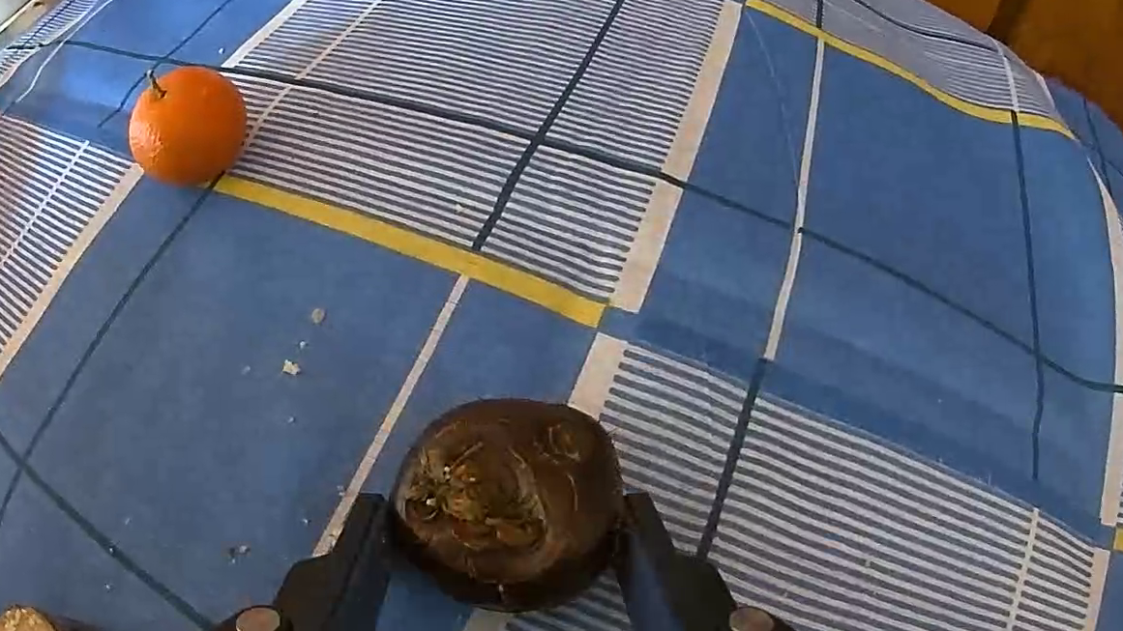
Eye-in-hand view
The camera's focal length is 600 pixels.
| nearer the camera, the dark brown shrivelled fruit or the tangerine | The dark brown shrivelled fruit. |
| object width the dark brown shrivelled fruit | 4.2 cm. |
